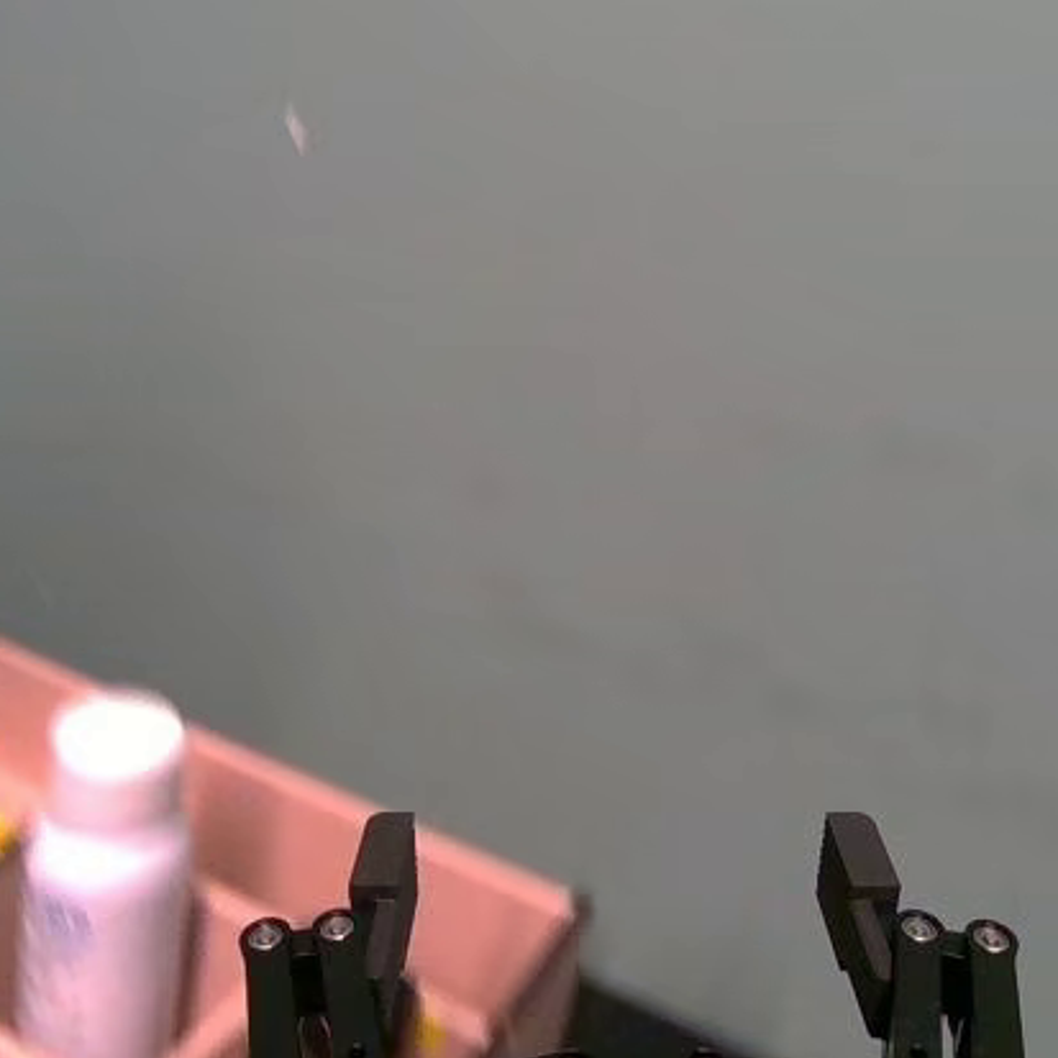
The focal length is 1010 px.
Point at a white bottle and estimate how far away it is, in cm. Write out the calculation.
Pixel: (108, 851)
Edges: (26, 885), (190, 897)
Size in pixels = √((190 - 26)² + (897 - 885)²) = 164 px
Physical size ≈ 4.4 cm
Depth = focal length × physical size / size in pixels = 1010 × 4.4 / 164 = 27.1 cm
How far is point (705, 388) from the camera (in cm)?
42.4
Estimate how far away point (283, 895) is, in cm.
37.3
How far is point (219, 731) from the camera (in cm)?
56.4
